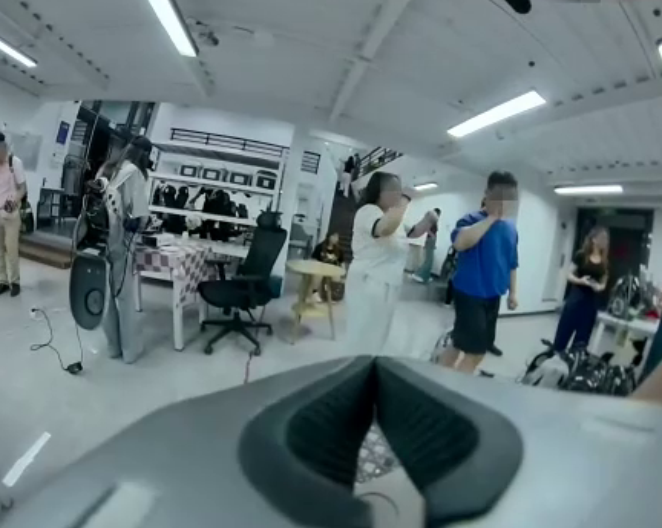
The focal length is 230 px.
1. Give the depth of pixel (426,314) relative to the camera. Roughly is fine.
3.5 metres
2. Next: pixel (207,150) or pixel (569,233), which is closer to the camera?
pixel (207,150)
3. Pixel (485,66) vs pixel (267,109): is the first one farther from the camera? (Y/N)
N
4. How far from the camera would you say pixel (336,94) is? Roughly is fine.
2.6 metres
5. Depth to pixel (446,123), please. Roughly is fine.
2.7 metres
